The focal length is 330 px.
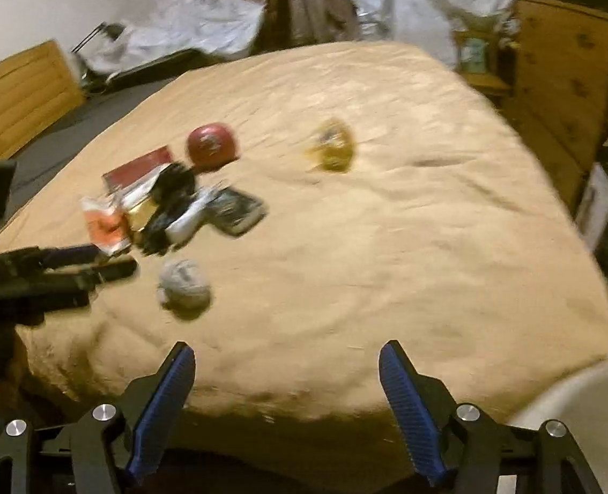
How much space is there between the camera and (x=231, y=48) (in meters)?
1.749

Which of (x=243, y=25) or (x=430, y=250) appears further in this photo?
(x=243, y=25)

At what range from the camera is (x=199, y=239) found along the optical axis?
0.366m

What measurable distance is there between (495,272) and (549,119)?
129.5cm

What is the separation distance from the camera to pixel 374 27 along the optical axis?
5.722 feet

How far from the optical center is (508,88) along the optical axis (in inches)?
53.93

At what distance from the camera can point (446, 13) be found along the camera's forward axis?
1.362 meters

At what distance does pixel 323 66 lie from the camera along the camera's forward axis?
3.011 ft

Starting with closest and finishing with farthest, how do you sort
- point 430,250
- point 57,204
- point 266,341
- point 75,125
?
point 266,341 < point 430,250 < point 57,204 < point 75,125

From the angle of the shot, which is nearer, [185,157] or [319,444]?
[319,444]

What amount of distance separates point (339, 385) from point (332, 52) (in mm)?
1185

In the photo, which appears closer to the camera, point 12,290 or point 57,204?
point 12,290

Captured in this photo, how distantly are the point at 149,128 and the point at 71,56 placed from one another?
4.841 feet

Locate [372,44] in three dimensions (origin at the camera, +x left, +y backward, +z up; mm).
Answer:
(-281, -1107, 803)

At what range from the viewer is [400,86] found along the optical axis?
2.204 ft

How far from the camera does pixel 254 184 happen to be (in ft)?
1.402

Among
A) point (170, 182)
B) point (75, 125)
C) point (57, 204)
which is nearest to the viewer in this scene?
point (170, 182)

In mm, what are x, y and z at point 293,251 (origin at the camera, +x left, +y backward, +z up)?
(11, -322, -5)

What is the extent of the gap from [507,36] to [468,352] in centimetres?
189.5

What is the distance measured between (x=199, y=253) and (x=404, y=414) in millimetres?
302

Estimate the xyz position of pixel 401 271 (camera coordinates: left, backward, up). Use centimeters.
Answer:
(-8.6, -28.0, -2.1)

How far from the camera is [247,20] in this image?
1.819 metres

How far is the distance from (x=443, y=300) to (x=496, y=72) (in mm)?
1942
